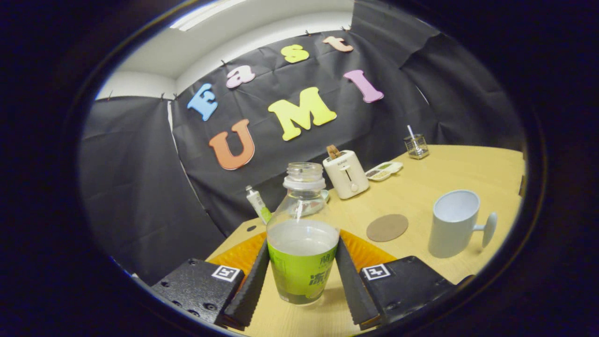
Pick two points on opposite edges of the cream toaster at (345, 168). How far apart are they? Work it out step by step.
Actual span ≈ 12.2 cm
Edge pixels: (329, 177), (360, 162)
Span in the image = √((360 − 329)² + (177 − 162)²) = 34 px
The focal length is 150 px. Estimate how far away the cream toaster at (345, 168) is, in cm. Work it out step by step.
Distance = focal length × actual span / span in the image = 150 × 12.2 / 34 = 53.8 cm
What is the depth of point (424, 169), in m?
0.42
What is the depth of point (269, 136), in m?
0.80
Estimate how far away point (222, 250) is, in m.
0.46
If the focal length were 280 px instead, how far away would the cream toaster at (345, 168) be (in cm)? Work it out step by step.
Distance = focal length × actual span / span in the image = 280 × 12.2 / 34 = 100.5 cm
